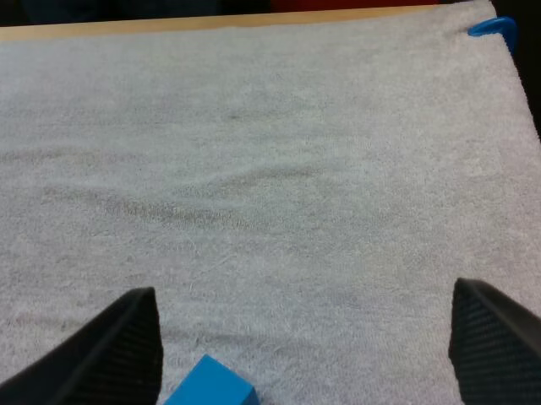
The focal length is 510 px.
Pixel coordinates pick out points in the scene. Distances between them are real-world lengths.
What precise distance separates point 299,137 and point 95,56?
0.334 meters

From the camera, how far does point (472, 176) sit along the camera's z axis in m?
0.448

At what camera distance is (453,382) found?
1.065 feet

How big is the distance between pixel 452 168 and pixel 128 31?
1.618ft

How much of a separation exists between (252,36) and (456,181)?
0.349 meters

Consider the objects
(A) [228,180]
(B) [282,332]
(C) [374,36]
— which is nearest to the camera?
(B) [282,332]

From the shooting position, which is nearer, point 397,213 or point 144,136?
point 397,213

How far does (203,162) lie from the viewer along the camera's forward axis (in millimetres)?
502

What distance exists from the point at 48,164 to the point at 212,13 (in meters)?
0.410

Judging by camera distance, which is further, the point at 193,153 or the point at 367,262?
the point at 193,153

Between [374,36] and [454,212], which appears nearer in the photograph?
[454,212]

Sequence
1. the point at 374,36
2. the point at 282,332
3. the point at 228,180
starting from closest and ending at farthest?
the point at 282,332
the point at 228,180
the point at 374,36

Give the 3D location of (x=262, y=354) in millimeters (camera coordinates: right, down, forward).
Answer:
(-10, 99, 354)

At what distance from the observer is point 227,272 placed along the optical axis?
406 millimetres

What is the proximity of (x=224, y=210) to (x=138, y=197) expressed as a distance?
0.086 metres

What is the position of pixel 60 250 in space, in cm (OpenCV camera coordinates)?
(-18.5, 3.4, 44.3)

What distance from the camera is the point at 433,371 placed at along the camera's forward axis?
1.086 feet

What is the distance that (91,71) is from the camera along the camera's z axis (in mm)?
651

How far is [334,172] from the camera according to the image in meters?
0.471

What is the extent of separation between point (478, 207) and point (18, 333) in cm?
37.2

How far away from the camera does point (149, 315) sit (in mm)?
108

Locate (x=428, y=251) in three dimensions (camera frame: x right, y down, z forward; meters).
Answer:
(0.116, 0.032, 0.397)

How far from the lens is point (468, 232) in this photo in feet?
1.331
